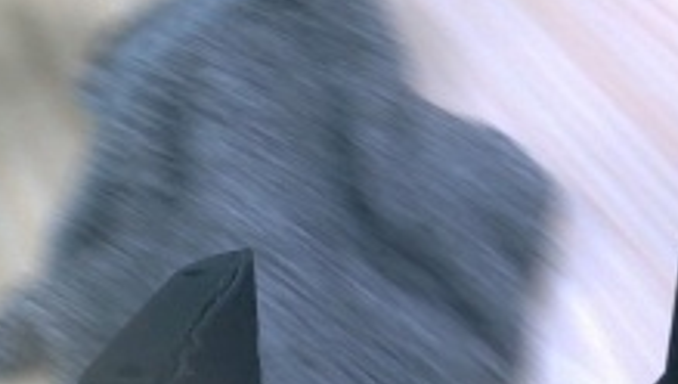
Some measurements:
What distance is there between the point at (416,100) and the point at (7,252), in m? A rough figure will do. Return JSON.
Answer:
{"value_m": 0.13}
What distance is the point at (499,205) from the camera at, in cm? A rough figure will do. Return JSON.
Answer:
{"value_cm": 18}
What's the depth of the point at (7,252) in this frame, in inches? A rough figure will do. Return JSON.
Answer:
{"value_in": 8}
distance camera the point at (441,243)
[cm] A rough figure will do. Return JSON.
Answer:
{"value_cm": 18}
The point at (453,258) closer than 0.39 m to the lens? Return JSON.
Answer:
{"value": true}
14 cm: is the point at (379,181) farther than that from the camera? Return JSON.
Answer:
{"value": true}
